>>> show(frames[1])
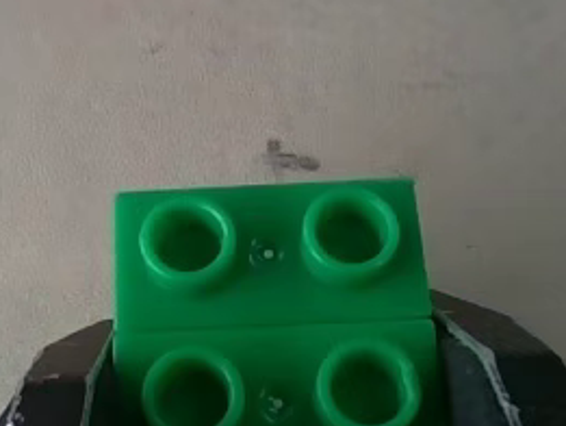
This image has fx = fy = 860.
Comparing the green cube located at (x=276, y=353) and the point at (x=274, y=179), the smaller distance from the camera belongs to the green cube located at (x=276, y=353).
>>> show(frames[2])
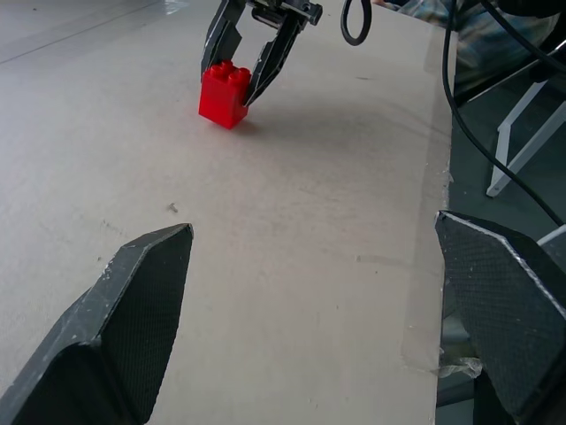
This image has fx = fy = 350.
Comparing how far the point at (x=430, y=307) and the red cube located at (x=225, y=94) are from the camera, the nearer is the point at (x=430, y=307).
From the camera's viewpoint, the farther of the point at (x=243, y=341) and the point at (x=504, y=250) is the point at (x=243, y=341).
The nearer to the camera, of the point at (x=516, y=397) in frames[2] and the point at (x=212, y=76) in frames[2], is the point at (x=516, y=397) in frames[2].
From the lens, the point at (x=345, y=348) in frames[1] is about 8.4 cm away.
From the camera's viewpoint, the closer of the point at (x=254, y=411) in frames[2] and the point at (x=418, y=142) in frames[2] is the point at (x=254, y=411) in frames[2].
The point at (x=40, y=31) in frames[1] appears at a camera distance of 14.1 cm.
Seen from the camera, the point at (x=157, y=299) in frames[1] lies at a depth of 8.8 cm.
